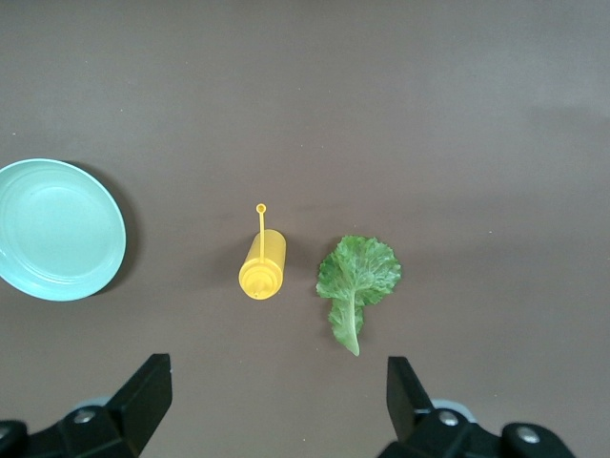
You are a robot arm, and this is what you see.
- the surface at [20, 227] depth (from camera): 51.4 centimetres
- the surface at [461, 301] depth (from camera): 56.4 centimetres
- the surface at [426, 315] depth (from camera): 56.8 centimetres
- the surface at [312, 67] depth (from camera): 48.2 centimetres
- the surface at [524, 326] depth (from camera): 57.7 centimetres
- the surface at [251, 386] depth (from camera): 58.8 centimetres
